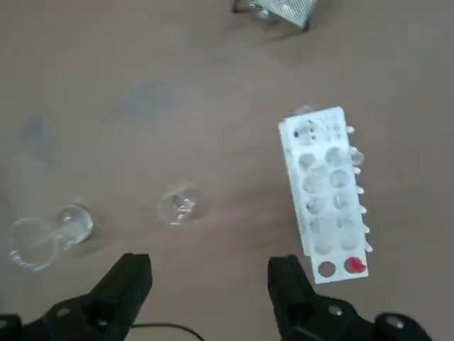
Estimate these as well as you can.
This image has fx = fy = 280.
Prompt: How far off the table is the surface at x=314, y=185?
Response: around 9.8 cm

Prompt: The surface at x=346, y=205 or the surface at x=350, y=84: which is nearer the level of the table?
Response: the surface at x=350, y=84

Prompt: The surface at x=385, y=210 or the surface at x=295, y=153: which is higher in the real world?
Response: the surface at x=295, y=153

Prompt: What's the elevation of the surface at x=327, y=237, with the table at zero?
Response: around 9.7 cm

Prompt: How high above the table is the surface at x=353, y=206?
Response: around 9.8 cm

